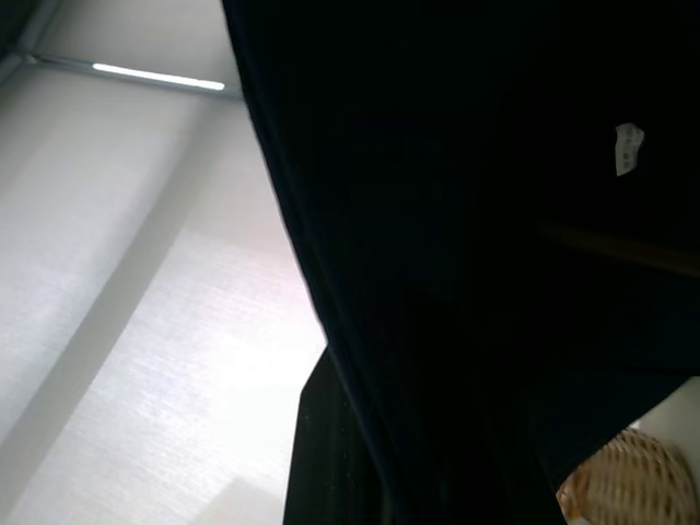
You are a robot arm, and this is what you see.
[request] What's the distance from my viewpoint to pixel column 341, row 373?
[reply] That's 2.5 in.
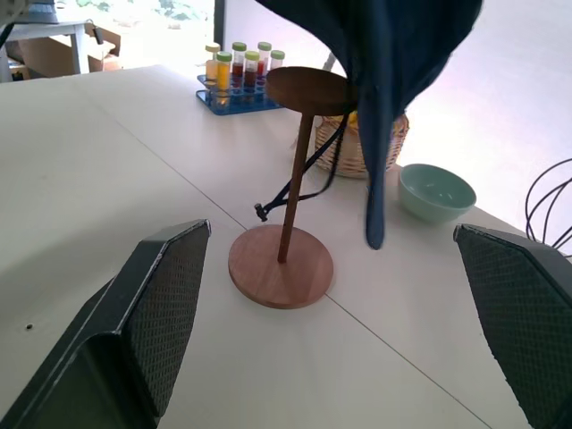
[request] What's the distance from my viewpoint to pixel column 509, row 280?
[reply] That's 3.1 in.
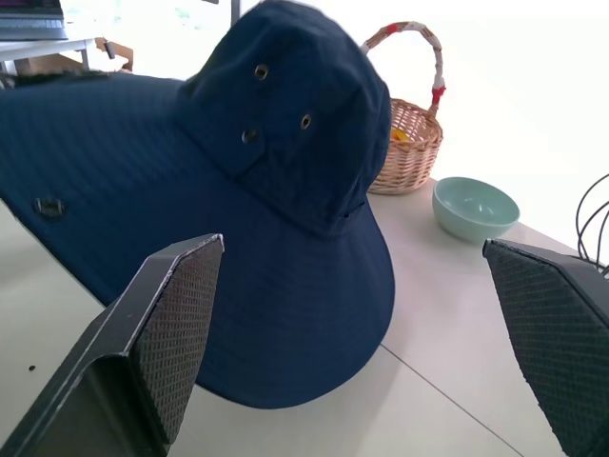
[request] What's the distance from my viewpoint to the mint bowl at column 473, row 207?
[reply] That's 24.4 in.
